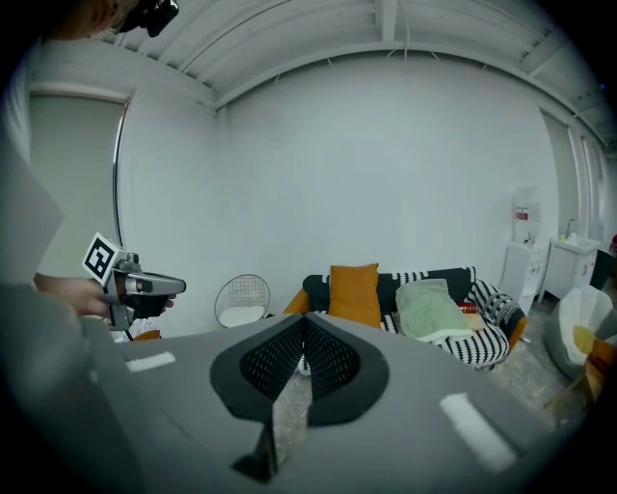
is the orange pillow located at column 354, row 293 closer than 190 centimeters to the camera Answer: Yes
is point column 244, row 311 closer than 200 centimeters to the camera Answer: Yes
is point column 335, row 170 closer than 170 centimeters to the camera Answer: Yes
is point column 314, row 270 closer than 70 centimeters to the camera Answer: No
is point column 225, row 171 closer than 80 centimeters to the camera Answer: No
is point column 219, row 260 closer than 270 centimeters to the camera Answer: Yes
